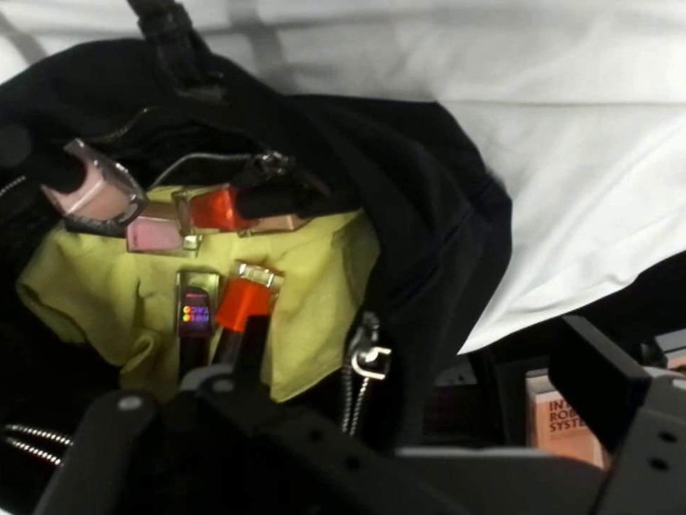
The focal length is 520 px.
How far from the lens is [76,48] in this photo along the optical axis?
0.196 m

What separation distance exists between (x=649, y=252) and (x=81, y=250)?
1.271 feet

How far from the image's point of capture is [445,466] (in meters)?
0.094

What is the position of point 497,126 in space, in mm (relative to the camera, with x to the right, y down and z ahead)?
(95, -81, 329)

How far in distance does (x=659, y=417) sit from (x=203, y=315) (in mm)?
288

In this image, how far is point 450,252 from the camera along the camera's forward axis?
219 millimetres

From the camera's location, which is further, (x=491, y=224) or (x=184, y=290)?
(x=184, y=290)

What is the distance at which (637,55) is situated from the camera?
0.313 meters

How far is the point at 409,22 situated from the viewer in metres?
0.302

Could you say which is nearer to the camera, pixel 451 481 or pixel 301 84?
pixel 451 481

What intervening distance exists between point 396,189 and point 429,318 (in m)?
0.047

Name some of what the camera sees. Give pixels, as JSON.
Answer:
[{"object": "black bag", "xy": [444, 192]}]

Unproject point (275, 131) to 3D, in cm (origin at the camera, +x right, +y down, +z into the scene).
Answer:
(-2.6, -4.8, 19.9)

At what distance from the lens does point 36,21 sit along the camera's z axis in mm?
291

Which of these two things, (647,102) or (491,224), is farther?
(647,102)

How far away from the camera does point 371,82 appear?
1.048 ft

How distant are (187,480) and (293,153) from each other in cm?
12.7

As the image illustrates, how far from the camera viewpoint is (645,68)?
1.040 ft
